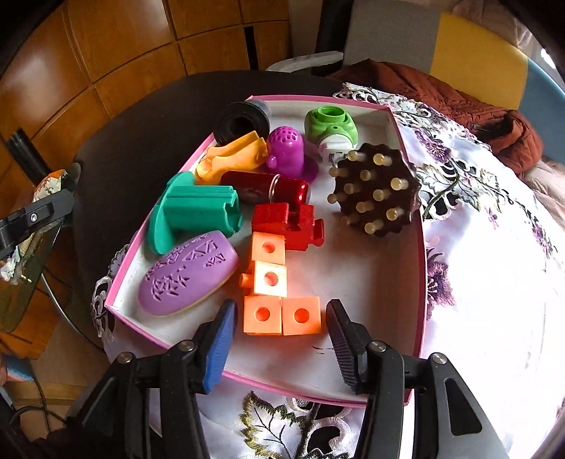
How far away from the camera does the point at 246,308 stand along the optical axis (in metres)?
0.109

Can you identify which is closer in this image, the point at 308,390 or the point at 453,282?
the point at 308,390

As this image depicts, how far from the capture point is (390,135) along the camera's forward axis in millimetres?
198

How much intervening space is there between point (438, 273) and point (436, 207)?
3.00 inches

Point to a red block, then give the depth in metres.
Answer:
[288, 220], 0.127 metres

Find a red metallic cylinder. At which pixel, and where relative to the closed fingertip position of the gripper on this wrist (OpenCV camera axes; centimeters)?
(265,188), offset (-1.2, -7.8, 2.1)

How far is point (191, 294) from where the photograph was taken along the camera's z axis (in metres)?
0.115

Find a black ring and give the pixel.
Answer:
(242, 123)

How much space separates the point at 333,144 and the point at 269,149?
0.054 metres

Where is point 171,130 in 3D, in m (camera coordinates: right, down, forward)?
(-0.181, -0.193, 0.288)

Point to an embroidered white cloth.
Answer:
[494,282]

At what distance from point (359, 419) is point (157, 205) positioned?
0.635 ft

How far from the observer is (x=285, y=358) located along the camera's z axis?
114 millimetres

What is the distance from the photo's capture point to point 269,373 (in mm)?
111

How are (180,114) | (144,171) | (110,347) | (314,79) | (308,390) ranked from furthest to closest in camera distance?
1. (314,79)
2. (180,114)
3. (144,171)
4. (110,347)
5. (308,390)

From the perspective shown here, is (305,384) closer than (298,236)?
Yes

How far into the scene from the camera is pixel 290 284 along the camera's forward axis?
138 mm

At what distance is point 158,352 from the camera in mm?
120

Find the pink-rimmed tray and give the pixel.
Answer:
(403, 289)

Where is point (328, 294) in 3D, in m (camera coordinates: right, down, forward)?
(0.030, 0.030, 0.132)

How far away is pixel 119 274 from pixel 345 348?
145 millimetres

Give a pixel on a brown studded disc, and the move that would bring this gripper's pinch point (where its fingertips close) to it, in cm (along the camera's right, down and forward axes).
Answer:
(378, 192), offset (5.5, -6.8, -1.5)

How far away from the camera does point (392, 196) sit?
11.4 centimetres
